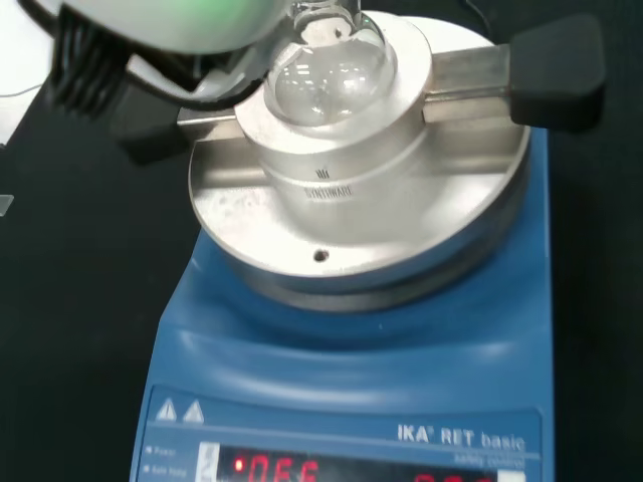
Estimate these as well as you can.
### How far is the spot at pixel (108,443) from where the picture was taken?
About 30.5 cm from the camera.

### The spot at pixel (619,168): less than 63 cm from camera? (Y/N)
Y

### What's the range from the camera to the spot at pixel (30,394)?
Its depth is about 33.2 cm.

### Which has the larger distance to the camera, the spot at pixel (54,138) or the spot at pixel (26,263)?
The spot at pixel (54,138), I'd say.

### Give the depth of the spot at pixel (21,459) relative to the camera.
Estimated at 31.3 cm.

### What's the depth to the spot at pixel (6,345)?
Looks like 35.5 cm.

